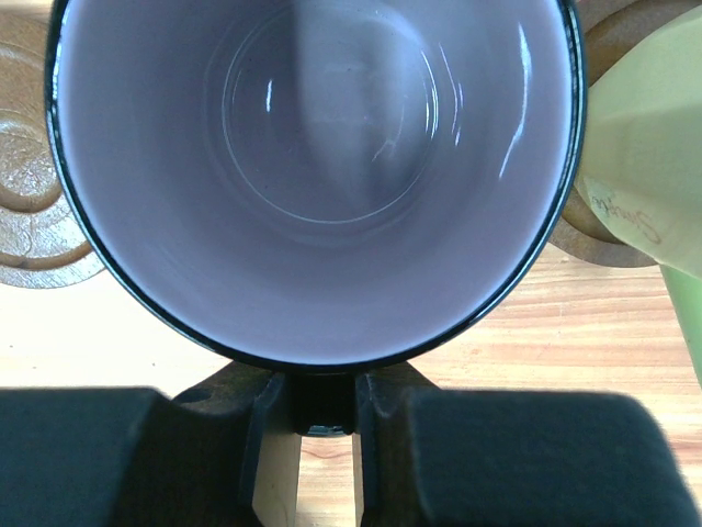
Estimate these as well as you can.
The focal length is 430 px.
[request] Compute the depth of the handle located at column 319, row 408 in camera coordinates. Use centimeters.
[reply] roughly 10.3 cm
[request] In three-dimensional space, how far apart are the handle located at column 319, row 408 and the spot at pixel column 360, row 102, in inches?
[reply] roughly 3.5 in
